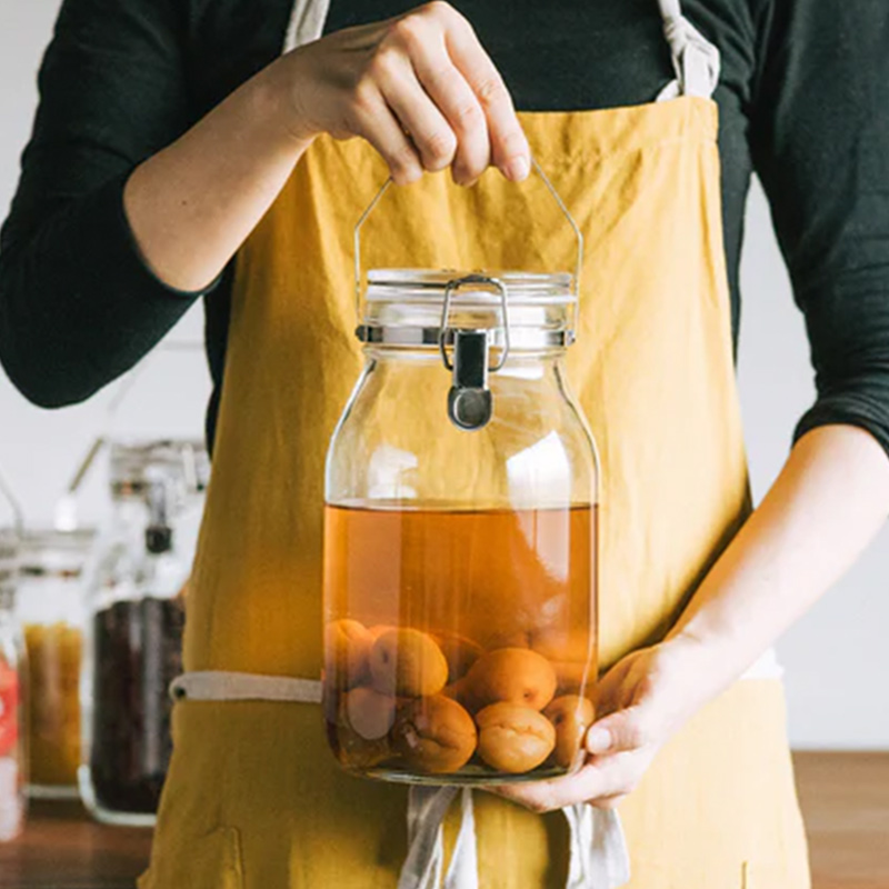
[INFO] physical length of the jar with dark liquid at pixel (460, 536): 204 millimetres.
[INFO] physical length of the glass bottle on shelf at pixel (137, 628): 246 millimetres.
[INFO] physical length of the jar with yellow contents at pixel (52, 653): 182 millimetres.
[INFO] physical length of the jar lid at pixel (469, 307): 86 millimetres.
